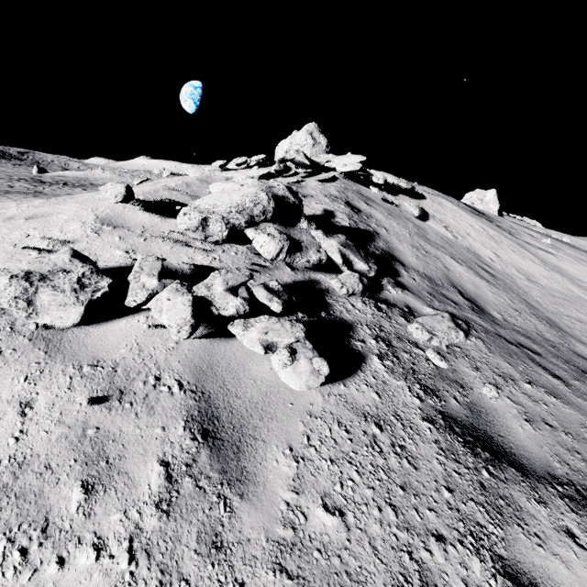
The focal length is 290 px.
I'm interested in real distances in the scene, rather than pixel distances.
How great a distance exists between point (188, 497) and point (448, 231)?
12100 millimetres

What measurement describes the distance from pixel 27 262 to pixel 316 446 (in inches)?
116

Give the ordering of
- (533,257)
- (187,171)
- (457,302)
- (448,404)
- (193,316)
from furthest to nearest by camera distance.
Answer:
(187,171) > (533,257) > (457,302) > (448,404) > (193,316)

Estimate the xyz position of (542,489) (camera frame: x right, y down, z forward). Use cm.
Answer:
(213, 167, 251)

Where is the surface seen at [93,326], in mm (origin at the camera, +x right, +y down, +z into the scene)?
(-1866, 303, 2732)

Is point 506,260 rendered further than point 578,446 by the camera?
Yes

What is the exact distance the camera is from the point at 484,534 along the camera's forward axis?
2076mm

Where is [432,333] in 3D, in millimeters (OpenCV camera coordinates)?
(1872, 537, 3953)

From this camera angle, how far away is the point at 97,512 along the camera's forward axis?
167cm

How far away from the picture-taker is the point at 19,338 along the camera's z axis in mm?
2477

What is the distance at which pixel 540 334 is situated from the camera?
6.04m

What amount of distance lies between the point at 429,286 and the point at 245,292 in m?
4.25

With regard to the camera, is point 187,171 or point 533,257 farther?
point 187,171

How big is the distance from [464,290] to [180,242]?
5801 millimetres

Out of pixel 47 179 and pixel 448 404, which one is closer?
pixel 448 404

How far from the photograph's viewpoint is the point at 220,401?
2373 millimetres

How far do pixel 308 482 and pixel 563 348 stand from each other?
6.44 meters

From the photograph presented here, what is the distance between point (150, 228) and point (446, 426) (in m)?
4.54

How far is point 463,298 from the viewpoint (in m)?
6.02

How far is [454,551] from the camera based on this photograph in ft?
6.34

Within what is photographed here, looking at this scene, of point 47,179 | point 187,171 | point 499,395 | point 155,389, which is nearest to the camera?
point 155,389

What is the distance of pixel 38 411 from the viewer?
2.04m

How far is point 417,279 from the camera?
19.5 feet
